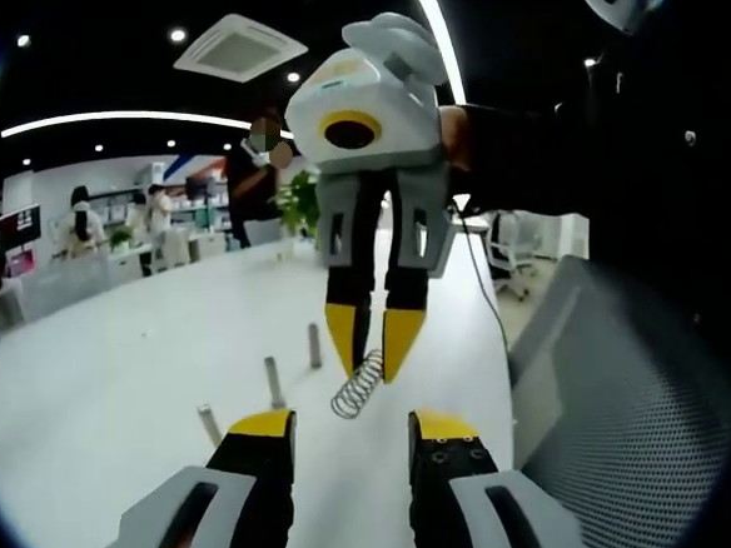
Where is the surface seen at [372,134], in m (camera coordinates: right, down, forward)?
(0.004, -0.066, 0.113)

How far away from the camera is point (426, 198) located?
143 mm

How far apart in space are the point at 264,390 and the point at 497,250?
3.350 m

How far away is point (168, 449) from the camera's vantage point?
0.154 m

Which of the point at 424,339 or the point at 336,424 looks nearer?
the point at 336,424

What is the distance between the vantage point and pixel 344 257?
0.158 meters

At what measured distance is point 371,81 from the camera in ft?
0.295

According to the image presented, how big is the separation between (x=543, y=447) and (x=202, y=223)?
4.497 m

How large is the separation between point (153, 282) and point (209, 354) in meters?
0.725

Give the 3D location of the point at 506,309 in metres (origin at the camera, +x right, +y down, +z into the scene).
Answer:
(1.605, 0.384, 2.695)

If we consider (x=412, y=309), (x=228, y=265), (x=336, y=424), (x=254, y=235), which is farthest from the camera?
(x=254, y=235)

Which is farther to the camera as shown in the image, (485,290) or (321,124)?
(485,290)

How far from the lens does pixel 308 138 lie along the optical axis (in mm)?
121

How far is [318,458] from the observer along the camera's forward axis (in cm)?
17.9

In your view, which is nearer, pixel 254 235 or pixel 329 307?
pixel 329 307

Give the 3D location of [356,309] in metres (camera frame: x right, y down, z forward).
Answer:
(-0.005, 0.021, 0.153)

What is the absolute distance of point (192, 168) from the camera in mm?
3843

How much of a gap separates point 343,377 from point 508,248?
3.099 m

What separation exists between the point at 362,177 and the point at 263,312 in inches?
16.45

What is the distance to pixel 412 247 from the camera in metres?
0.145

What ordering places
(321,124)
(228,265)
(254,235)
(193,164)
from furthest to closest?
(193,164) > (254,235) > (228,265) > (321,124)

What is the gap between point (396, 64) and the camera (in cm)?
9.7

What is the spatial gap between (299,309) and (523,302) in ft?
10.429
